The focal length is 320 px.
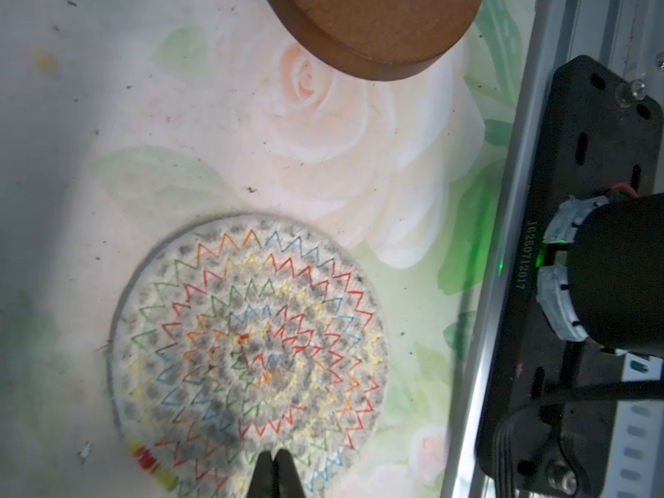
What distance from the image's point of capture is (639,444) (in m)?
0.20

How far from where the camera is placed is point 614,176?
19.2cm

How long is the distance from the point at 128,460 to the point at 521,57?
248 mm

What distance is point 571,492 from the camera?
0.16 metres

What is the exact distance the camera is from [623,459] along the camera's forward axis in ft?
0.64

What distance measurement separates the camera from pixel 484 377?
0.16 meters

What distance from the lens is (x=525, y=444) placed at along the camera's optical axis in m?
0.15

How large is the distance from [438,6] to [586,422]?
0.19 metres

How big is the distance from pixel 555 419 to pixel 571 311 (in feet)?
0.15

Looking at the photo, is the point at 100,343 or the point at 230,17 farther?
the point at 230,17

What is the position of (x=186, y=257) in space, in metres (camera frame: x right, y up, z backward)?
(-0.053, -0.003, -0.107)

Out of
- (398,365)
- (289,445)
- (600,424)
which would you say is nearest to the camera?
(289,445)

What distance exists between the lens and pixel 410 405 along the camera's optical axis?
0.479ft

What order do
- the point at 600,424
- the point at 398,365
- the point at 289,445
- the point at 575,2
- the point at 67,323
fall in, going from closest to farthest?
the point at 67,323 → the point at 289,445 → the point at 398,365 → the point at 600,424 → the point at 575,2

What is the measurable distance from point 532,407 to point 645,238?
7.4cm

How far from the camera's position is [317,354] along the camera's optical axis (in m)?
0.13

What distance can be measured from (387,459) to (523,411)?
2.48 inches

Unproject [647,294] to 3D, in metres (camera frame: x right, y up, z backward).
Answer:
(0.113, -0.017, -0.141)

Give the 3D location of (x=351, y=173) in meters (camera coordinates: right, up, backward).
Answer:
(0.007, 0.029, -0.145)

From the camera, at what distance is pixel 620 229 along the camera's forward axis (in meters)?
0.15

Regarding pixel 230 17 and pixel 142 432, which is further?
pixel 230 17

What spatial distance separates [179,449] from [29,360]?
57mm

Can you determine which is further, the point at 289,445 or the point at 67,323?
the point at 289,445
